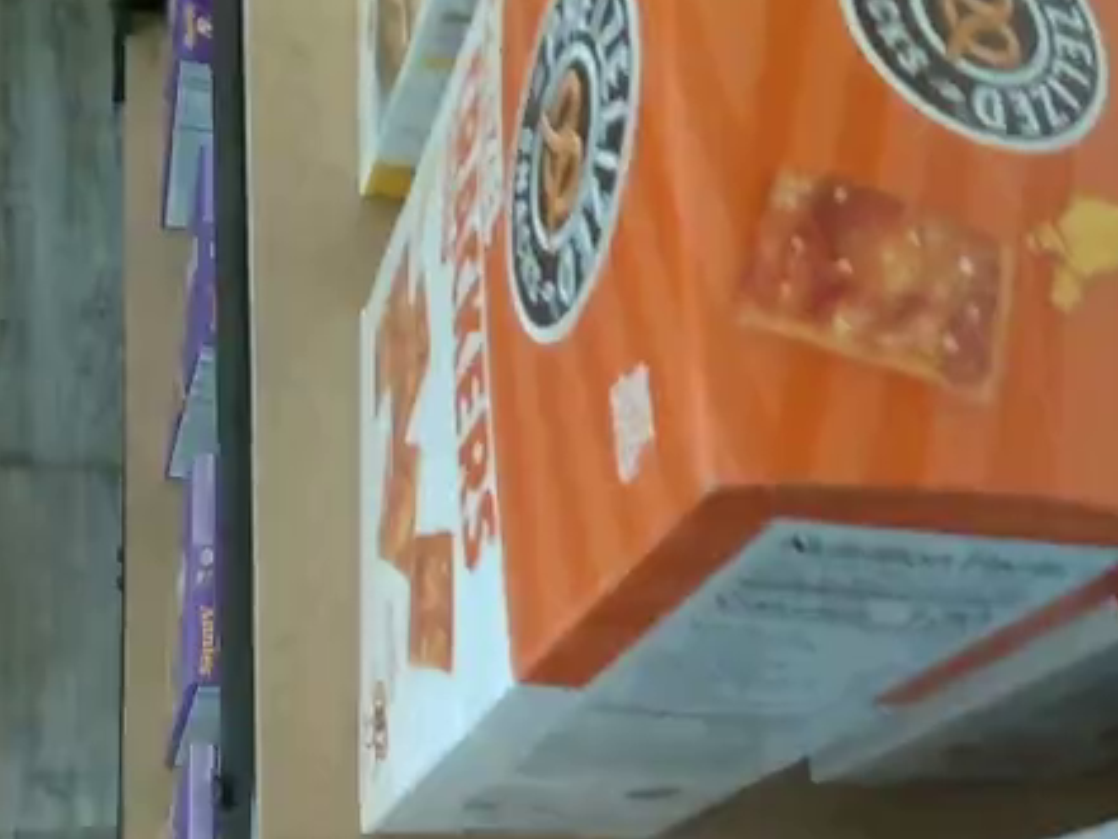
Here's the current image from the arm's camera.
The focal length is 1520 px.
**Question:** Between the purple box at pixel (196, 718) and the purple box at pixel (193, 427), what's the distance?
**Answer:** 8.0 in

